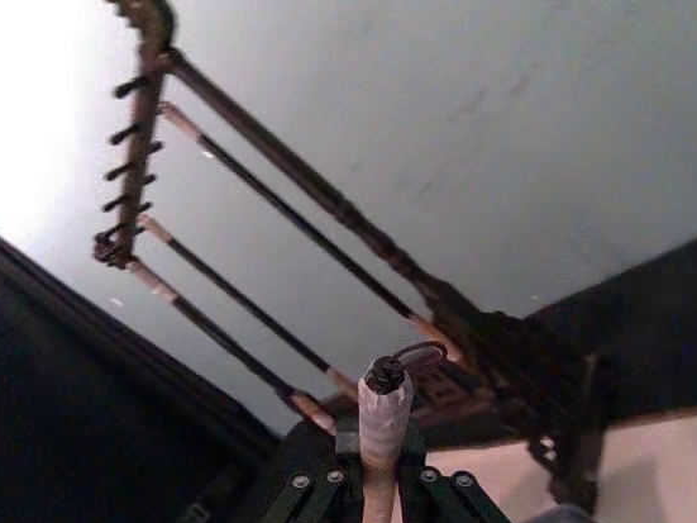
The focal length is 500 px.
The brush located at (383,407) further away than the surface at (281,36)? No
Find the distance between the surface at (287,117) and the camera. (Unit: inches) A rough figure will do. 18 in
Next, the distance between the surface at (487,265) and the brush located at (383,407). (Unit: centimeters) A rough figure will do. 36 cm
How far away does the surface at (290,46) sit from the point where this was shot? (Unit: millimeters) 413 mm
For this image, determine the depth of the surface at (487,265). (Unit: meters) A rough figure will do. 0.47 m
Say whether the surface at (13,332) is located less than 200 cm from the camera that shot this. Yes
